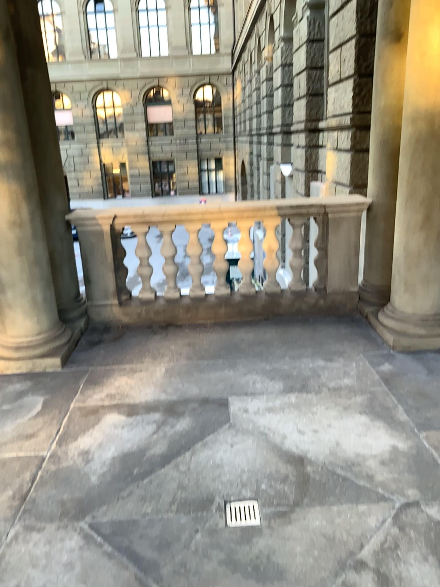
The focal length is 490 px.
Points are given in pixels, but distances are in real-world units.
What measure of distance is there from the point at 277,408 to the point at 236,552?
107 centimetres

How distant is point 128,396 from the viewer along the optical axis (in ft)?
10.2

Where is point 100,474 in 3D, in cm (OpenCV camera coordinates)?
(-58, 92, 239)

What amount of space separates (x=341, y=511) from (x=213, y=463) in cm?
67

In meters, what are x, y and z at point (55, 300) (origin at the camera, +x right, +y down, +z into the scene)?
(-1.25, 0.10, 3.73)

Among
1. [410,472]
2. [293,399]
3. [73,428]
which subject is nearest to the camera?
[410,472]

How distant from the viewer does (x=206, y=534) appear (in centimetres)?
201

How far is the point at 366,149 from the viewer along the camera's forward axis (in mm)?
4090

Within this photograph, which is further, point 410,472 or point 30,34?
point 30,34

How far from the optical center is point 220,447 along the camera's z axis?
8.46 ft

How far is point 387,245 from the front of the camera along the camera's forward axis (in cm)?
428

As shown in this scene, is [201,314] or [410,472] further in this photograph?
[201,314]

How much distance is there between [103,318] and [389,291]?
7.95 ft

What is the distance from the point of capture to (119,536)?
2.01 meters

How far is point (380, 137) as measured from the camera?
13.2ft

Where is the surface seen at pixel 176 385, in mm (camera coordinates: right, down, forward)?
(-282, 650, 3246)

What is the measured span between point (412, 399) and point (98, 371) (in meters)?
2.08

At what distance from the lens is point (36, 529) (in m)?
2.05

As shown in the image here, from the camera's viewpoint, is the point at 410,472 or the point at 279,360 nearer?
the point at 410,472

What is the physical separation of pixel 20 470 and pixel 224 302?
2.27m

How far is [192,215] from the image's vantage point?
4.18 meters

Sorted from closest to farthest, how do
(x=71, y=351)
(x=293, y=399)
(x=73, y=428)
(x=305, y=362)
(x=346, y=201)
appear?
(x=73, y=428) < (x=293, y=399) < (x=305, y=362) < (x=71, y=351) < (x=346, y=201)

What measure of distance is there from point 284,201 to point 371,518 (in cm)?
268
